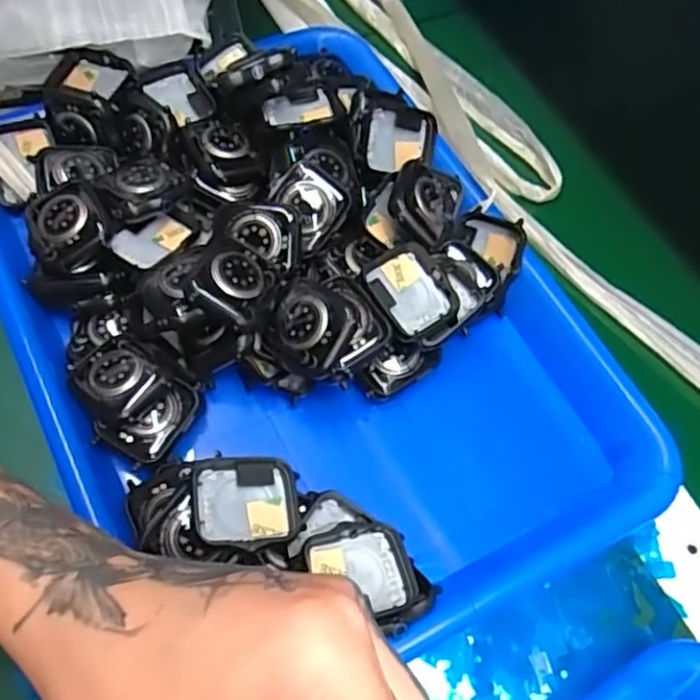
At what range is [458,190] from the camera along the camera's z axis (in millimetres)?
363

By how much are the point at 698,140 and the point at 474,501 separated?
0.720 metres

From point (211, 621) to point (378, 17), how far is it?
422 mm

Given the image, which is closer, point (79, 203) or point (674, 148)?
point (79, 203)

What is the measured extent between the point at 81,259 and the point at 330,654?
228 mm

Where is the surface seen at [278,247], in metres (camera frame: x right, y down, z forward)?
(-0.035, -0.049, 0.320)

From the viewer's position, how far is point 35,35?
317 millimetres

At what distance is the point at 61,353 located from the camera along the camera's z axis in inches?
12.41

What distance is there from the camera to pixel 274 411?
0.323m

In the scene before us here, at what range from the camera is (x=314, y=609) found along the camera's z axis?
0.161 metres

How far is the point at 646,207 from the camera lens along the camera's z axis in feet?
3.029

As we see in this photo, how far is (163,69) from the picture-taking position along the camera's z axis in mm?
370

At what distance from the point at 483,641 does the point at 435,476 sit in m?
0.075

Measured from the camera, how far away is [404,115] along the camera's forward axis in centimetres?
36.3

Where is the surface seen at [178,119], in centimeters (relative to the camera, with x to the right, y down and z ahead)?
(-9.5, -12.7, 36.6)

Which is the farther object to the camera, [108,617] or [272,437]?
[272,437]

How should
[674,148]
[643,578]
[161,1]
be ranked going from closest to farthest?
[643,578] → [161,1] → [674,148]

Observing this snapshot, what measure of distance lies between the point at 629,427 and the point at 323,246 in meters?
0.170

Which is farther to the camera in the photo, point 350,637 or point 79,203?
point 79,203

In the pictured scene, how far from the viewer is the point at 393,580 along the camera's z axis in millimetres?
273

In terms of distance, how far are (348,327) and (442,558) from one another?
0.369 ft

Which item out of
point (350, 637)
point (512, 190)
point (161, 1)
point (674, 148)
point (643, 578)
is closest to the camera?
point (350, 637)

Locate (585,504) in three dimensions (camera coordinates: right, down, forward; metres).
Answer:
(0.105, 0.070, 0.305)
